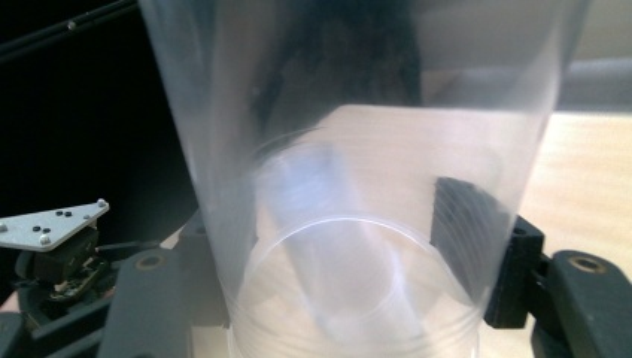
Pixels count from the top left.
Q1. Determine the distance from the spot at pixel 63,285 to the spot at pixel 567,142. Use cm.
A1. 52.9 cm

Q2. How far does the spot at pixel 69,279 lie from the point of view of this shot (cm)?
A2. 26.6 cm

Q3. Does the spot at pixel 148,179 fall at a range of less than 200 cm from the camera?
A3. yes

